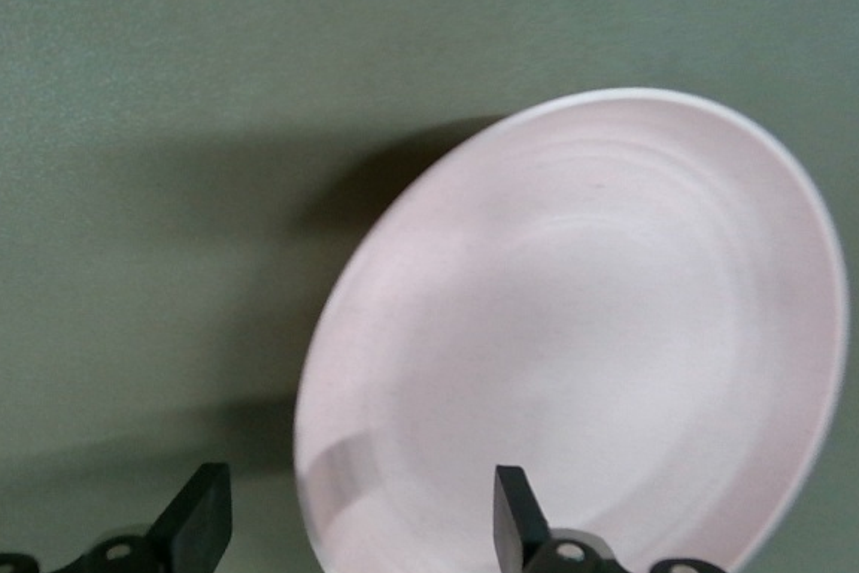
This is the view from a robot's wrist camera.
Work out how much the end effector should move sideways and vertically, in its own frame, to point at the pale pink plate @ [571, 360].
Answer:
73 mm right and 34 mm up
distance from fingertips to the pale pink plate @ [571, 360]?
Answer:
roughly 92 mm
